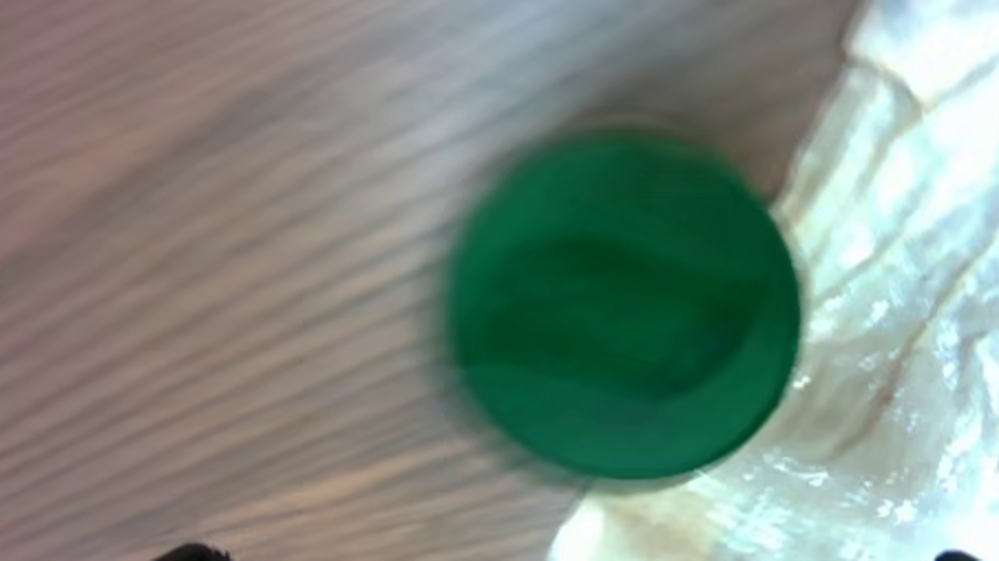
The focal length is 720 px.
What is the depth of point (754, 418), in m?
0.13
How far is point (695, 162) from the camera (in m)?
0.12
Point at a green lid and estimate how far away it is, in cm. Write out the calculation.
Pixel: (626, 294)
Opposite edges: (449, 305), (798, 305)
Apparent size = 798 - 449 = 349 px
True size ≈ 6.1 cm
Distance from the camera = focal length · true size / apparent size = 720 · 6.1 / 349 = 12.6 cm
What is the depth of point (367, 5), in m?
0.19
